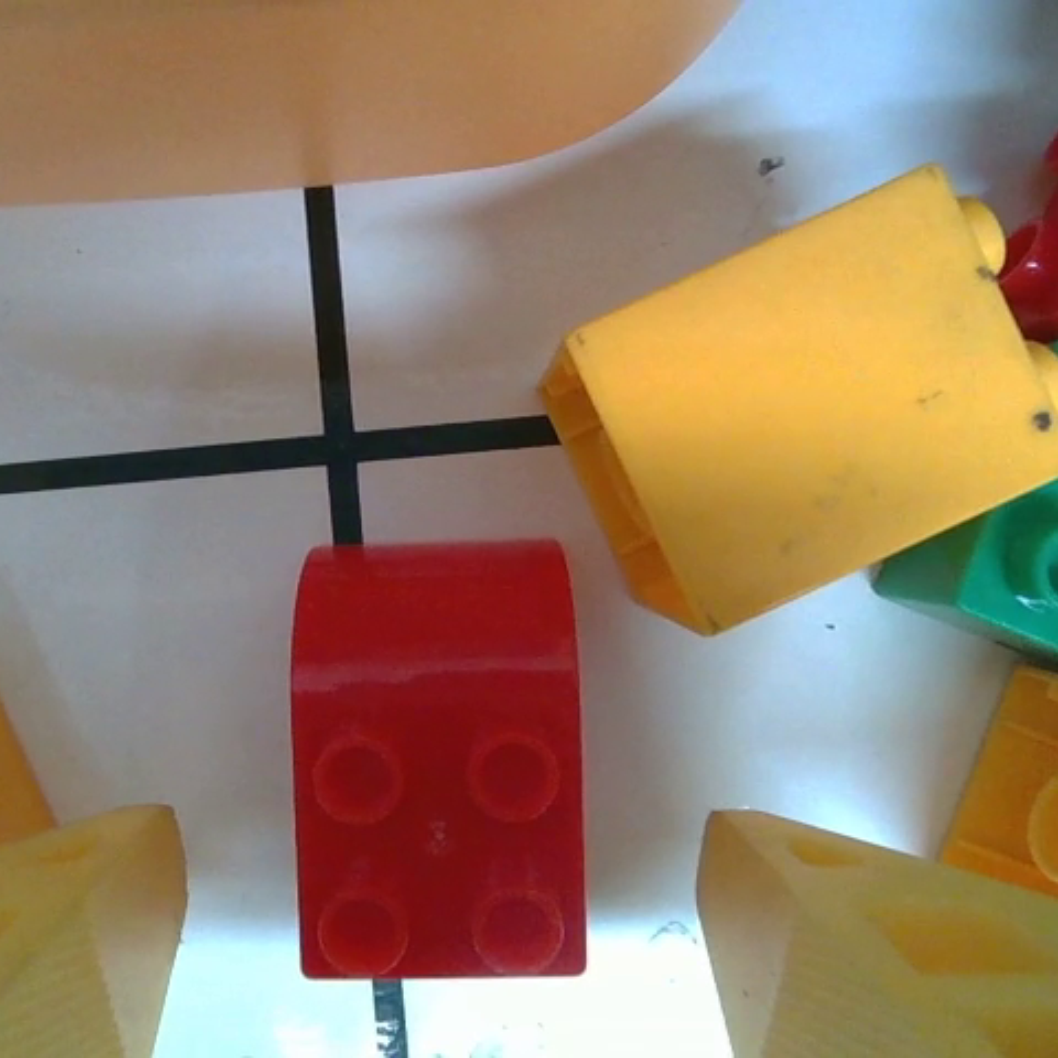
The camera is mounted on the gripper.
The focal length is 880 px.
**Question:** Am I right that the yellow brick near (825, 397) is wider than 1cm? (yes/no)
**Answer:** yes

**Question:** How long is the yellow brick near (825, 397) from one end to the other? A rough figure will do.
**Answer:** 5cm

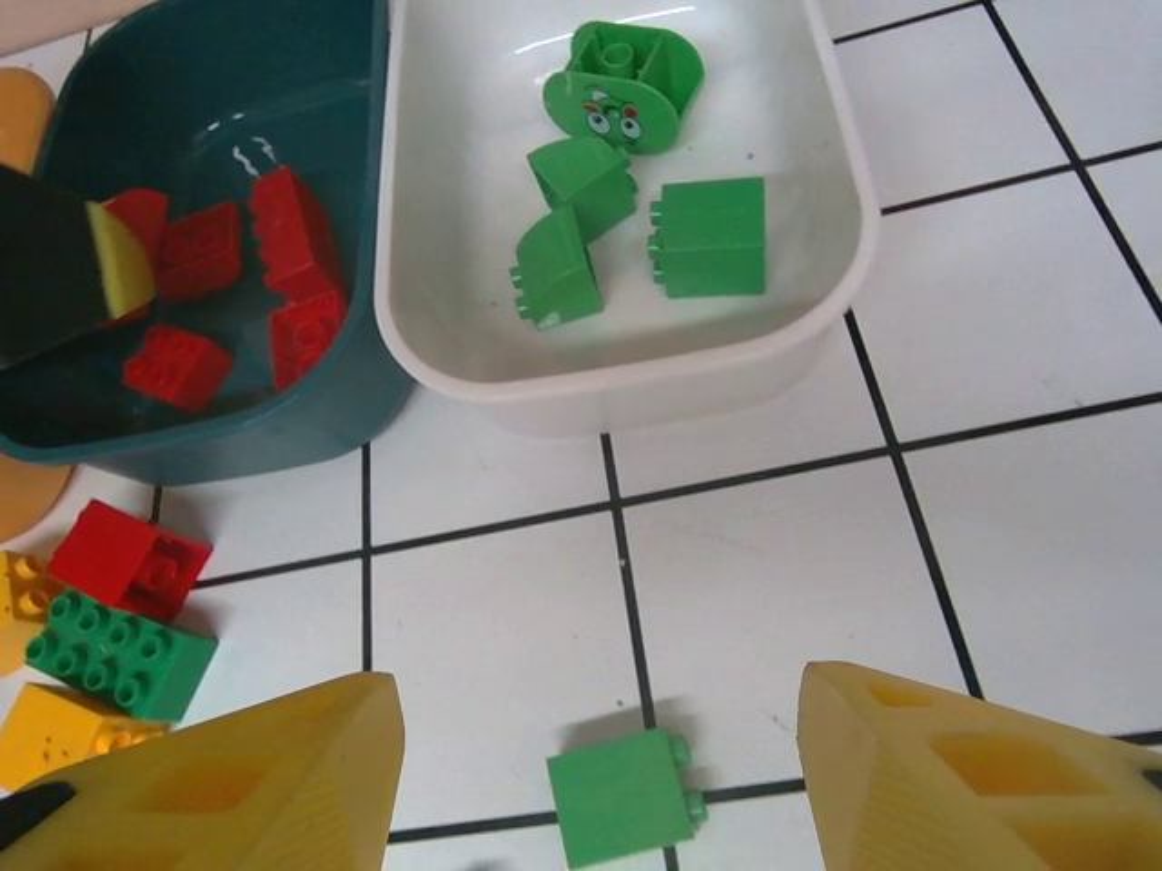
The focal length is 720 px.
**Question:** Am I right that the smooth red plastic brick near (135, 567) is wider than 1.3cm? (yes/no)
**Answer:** yes

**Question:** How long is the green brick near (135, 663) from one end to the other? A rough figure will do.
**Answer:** 7cm

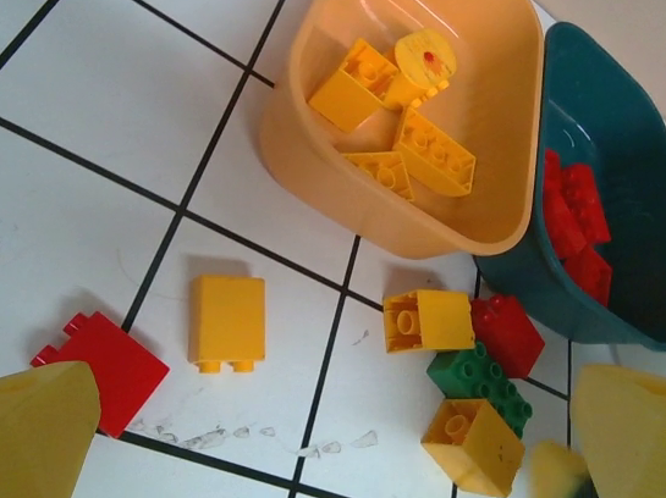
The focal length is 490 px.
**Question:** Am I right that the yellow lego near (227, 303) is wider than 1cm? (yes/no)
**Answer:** yes

